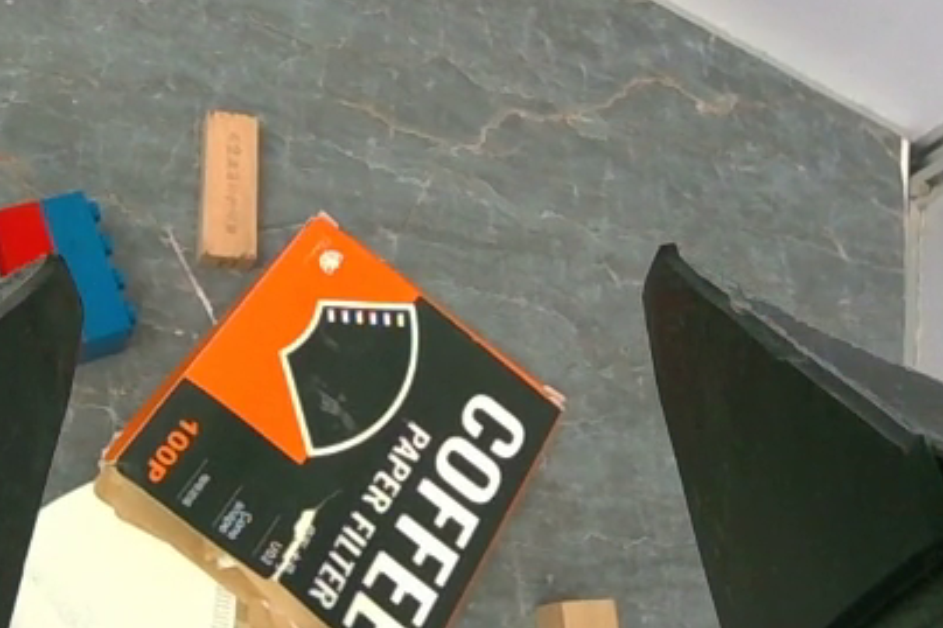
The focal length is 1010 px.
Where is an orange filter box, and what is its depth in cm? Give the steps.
Position in the image: (323, 458)
Opposite edges: (191, 355), (474, 573)
Span in the image = sqrt((474 - 191)^2 + (573 - 355)^2) = 357 px
Real span ≈ 13.4 cm
Distance from the camera = focal length * real span / span in the image = 1010 * 13.4 / 357 = 37.9 cm
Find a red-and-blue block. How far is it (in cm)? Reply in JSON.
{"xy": [50, 225], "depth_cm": 40.9}
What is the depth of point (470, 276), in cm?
49.9
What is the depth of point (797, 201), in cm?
59.7
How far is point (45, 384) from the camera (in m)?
0.133
